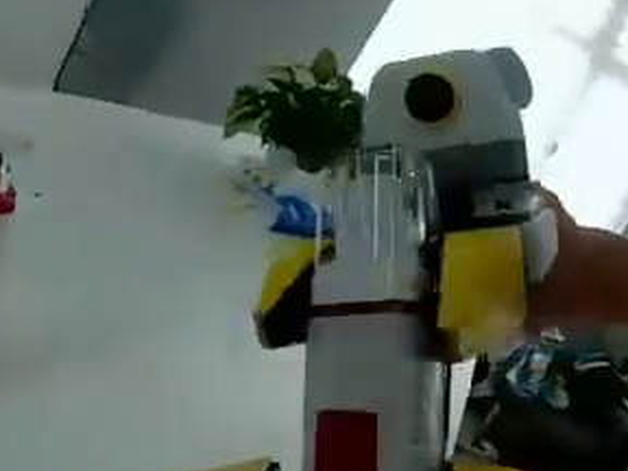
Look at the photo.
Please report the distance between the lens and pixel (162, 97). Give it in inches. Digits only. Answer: 138.5
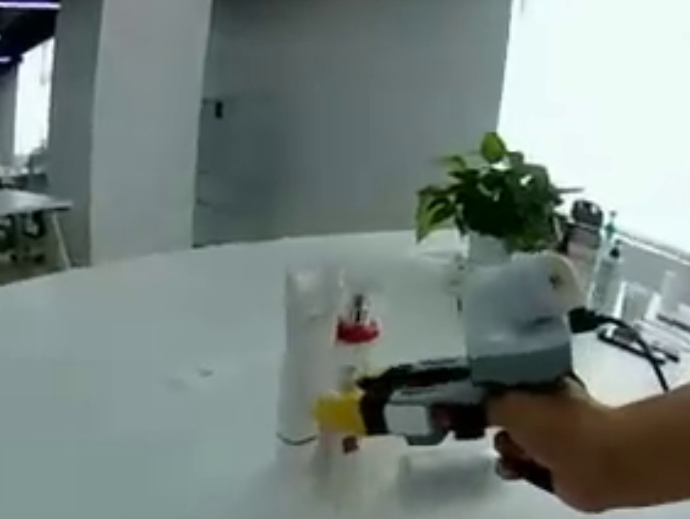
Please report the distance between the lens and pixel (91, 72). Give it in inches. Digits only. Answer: 94.6
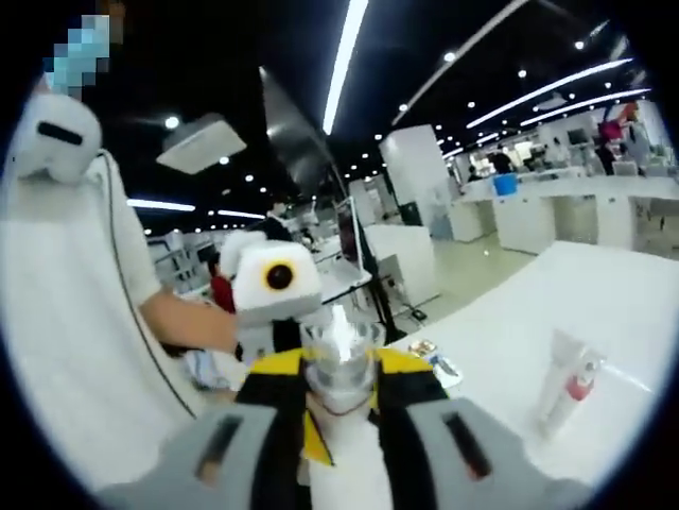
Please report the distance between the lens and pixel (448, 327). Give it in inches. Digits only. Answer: 18.6
